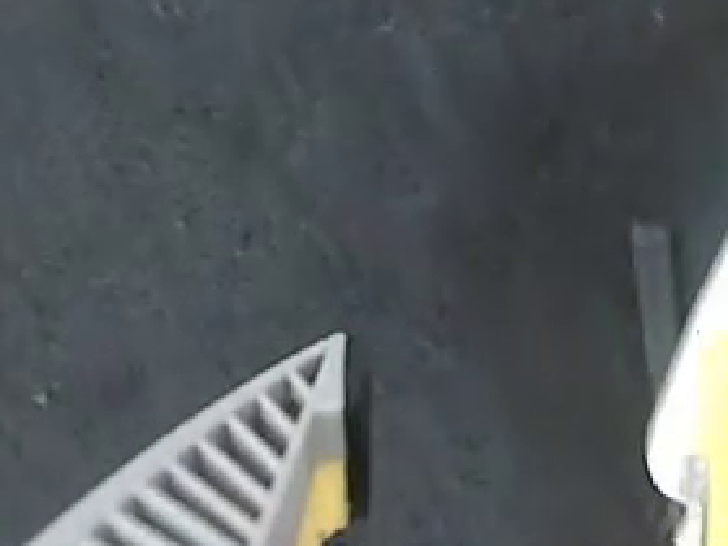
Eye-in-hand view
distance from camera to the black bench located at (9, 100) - 159 mm
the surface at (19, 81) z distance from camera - 158 mm
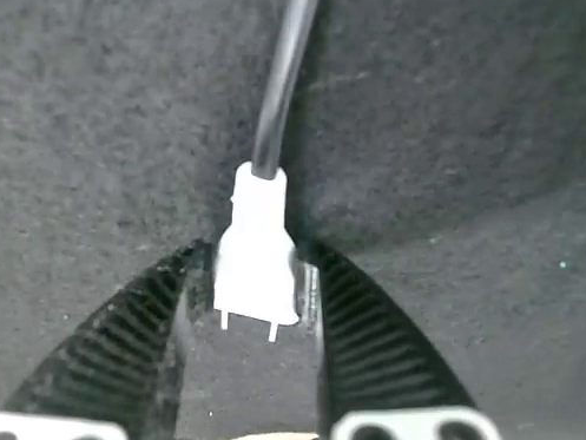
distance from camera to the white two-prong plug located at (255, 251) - 112 mm
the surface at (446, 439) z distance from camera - 80 mm
